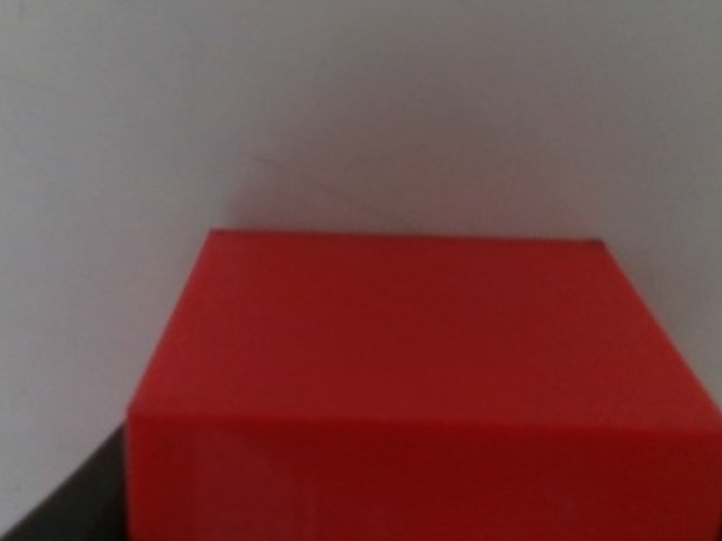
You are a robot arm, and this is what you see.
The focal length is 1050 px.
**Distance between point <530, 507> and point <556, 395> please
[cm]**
About 0.9 cm.

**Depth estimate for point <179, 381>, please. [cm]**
About 8.6 cm.

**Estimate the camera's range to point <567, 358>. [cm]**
About 9.3 cm.

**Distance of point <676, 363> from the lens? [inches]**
About 3.8 in.

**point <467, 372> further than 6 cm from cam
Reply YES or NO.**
YES.

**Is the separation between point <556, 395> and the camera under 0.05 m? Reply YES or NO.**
NO.

